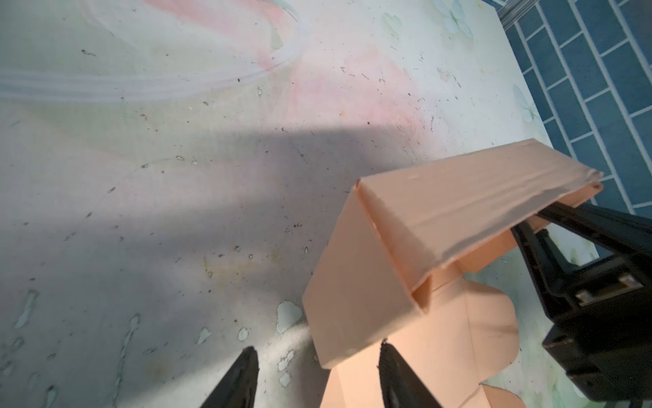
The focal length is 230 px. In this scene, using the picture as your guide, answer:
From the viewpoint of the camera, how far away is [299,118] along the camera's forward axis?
8.23 inches

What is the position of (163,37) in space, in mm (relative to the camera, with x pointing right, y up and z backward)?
(-116, 126, -171)

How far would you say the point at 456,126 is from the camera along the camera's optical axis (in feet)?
1.098

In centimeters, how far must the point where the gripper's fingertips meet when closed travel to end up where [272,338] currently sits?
7.2

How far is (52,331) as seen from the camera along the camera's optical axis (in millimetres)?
112

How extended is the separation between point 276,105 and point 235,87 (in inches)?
1.36

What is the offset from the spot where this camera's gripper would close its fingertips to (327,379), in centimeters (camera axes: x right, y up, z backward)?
(0.6, -5.8, -6.9)

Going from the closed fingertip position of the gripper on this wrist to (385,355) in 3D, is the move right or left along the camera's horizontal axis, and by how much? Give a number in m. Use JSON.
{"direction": "right", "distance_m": 0.025}

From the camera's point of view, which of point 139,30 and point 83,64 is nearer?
point 83,64

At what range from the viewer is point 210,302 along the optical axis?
14.4 cm

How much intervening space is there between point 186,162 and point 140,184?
3.0cm

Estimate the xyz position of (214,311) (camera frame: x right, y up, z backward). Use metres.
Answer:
(-0.066, -0.055, -0.144)

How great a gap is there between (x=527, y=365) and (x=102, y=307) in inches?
16.45

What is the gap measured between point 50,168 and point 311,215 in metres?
0.158

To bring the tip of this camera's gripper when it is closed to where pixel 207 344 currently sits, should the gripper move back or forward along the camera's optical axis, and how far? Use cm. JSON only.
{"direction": "forward", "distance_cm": 4.3}

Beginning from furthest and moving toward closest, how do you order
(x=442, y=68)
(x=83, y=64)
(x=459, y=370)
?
1. (x=442, y=68)
2. (x=459, y=370)
3. (x=83, y=64)

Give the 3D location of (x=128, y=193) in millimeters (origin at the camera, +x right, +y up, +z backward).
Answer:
(-116, 14, -139)

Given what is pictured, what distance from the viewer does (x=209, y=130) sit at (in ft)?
0.557

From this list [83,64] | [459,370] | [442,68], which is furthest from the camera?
[442,68]

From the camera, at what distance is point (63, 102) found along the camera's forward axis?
0.136 meters

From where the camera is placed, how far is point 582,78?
1.603 feet

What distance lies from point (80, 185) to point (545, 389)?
1.604 feet

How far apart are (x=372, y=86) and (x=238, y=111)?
0.166 meters

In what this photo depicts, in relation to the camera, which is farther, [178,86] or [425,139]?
[425,139]

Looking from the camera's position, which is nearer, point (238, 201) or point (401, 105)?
point (238, 201)

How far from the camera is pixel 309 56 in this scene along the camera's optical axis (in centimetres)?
23.4

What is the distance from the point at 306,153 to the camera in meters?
0.204
